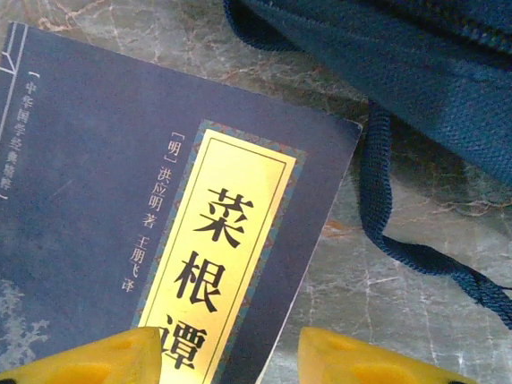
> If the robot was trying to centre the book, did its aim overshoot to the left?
no
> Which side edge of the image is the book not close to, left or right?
right
